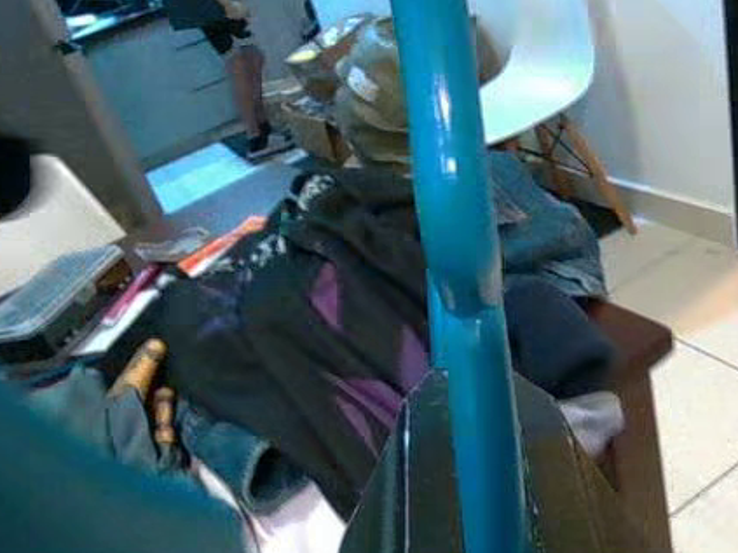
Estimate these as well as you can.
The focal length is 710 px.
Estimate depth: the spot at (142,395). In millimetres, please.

Approximately 405 millimetres.

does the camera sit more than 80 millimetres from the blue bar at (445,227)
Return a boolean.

False

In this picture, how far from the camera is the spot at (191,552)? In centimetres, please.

Approximately 7.7 centimetres.

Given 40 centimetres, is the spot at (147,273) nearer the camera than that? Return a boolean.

False

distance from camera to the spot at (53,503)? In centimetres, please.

Approximately 6.6 centimetres.

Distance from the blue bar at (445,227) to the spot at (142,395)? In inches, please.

Approximately 14.7 inches.

